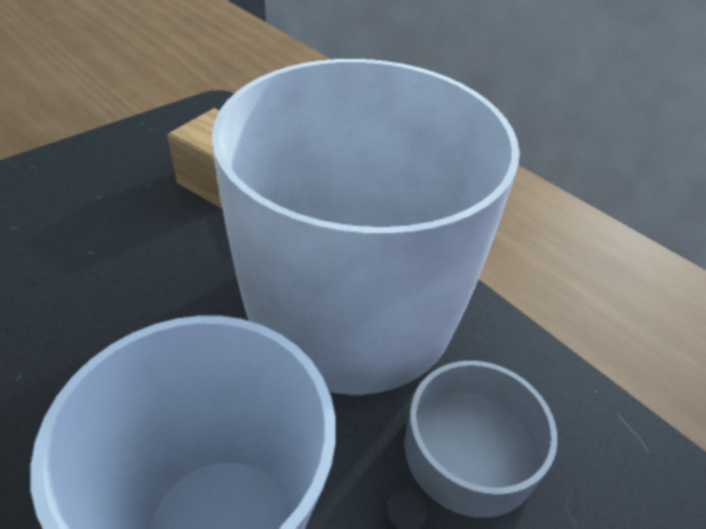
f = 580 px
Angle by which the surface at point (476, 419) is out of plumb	90°
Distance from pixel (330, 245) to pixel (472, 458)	11.5 cm
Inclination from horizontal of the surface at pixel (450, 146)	89°
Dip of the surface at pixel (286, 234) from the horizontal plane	90°
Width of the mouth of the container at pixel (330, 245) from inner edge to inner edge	11.1 cm
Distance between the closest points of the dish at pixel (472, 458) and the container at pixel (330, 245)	0.9 cm
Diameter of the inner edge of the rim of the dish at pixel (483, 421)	5.3 cm
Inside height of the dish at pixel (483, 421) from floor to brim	2.1 cm
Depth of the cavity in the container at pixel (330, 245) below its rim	10.2 cm
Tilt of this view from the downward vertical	44°
